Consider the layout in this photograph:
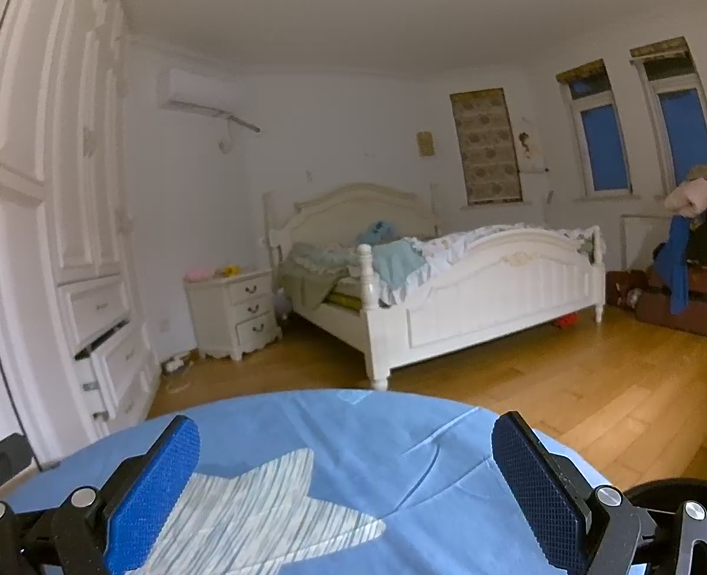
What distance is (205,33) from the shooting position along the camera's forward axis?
7.768ft

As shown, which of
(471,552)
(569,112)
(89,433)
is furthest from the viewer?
(569,112)

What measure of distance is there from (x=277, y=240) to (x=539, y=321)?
2.372 m

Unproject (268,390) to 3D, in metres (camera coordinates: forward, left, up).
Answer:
(1.911, 0.467, -0.558)

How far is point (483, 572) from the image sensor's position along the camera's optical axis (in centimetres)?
15.4

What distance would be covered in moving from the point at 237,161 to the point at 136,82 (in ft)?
4.125

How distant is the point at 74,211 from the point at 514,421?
1.494 m

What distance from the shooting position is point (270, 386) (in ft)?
6.397

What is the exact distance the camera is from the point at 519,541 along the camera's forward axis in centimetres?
17.0

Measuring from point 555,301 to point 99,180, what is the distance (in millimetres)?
2645

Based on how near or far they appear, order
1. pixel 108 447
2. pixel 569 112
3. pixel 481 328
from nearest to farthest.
pixel 108 447
pixel 481 328
pixel 569 112

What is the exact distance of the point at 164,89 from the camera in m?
2.303

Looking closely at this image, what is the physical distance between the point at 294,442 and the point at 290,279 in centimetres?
266.6

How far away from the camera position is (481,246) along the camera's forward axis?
1738 mm

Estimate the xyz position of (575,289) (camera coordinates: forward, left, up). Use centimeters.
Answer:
(215.2, -151.0, 2.1)

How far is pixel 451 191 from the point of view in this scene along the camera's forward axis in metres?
4.070

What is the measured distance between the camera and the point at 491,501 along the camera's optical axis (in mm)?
215

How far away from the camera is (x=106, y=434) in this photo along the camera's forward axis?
98.3 cm

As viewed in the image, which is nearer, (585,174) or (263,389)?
(263,389)

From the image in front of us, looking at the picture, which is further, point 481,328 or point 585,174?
point 585,174

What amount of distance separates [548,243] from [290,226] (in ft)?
7.554

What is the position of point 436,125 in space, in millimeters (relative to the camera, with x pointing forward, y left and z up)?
(3977, -993, 1934)

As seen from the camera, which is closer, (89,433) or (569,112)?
(89,433)
